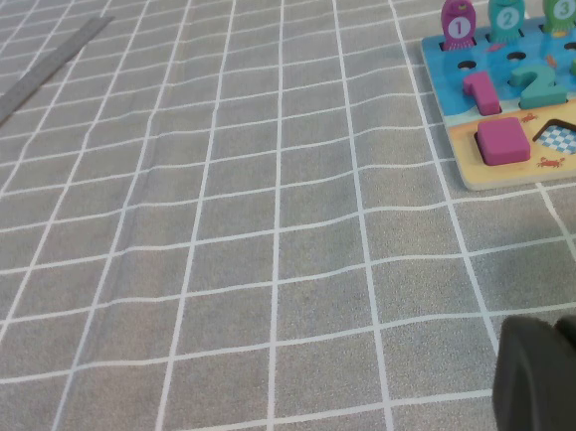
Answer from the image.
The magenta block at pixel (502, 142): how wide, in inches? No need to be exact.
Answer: 1in
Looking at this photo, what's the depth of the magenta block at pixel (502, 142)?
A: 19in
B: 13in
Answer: B
